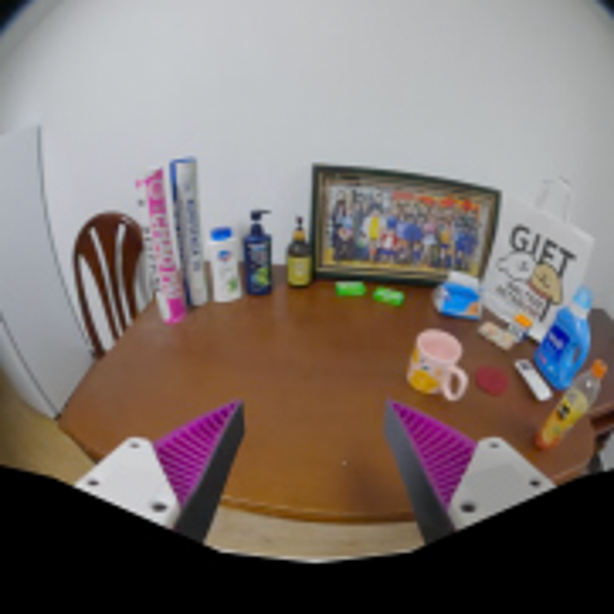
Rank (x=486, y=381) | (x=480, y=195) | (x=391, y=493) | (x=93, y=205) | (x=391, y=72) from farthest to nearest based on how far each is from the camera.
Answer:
(x=93, y=205), (x=480, y=195), (x=391, y=72), (x=486, y=381), (x=391, y=493)

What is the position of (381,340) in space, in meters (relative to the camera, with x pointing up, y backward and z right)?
(-0.083, -0.702, 0.180)

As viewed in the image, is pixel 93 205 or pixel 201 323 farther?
pixel 93 205

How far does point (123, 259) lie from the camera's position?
0.911 metres

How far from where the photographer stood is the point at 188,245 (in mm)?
700

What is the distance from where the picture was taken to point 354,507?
14.34 inches

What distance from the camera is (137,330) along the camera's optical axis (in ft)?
2.281

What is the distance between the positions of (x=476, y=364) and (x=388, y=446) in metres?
0.329

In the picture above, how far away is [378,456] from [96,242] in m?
1.085

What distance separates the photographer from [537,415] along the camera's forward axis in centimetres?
46.8

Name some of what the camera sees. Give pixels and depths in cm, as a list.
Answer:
- blue cup (459, 296): 77.7 cm
- blue bottle (259, 256): 78.5 cm
- pink cup (439, 361): 50.8 cm
- wooden chair (106, 269): 90.9 cm
- dark bottle (300, 252): 83.3 cm
- round wooden table (276, 391): 56.5 cm

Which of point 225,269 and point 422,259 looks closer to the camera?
point 225,269

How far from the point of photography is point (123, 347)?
63.9 cm

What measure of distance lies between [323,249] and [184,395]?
1.957 ft

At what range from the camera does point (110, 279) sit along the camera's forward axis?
92.2 cm

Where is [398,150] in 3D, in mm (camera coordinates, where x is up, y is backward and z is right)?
(479, -792, 280)

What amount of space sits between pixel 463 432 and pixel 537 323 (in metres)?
0.460

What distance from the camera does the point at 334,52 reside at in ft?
2.089
